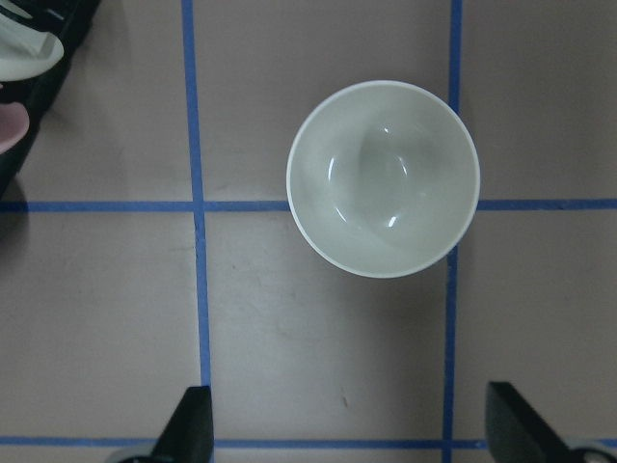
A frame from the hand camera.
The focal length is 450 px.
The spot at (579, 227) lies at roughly 42 centimetres from the camera.
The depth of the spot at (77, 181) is 42 centimetres.
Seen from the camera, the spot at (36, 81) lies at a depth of 38 centimetres.
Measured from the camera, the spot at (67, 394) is 45 centimetres away.
